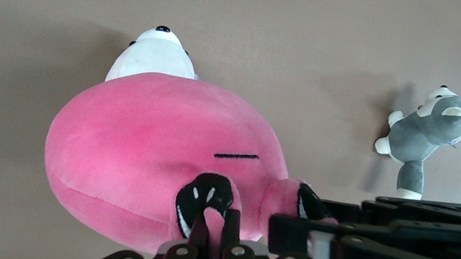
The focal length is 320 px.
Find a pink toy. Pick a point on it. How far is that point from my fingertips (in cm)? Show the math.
Where the fingertips would meet: at (217, 240), depth ≈ 16.4 cm
Pink toy: at (134, 145), depth ≈ 19.3 cm
Forward = object depth - fingertip depth = 19.3 - 16.4 = 2.9 cm
Right of the fingertips ≈ -5.3 cm
Down from the fingertips ≈ -4.7 cm
Total distance = √(forward² + right² + down²) = √(2.9² + (-5.3)² + (-4.7)²) = 7.7 cm
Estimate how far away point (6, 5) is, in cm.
39.4
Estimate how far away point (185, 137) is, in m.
0.20
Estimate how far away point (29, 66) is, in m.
0.42
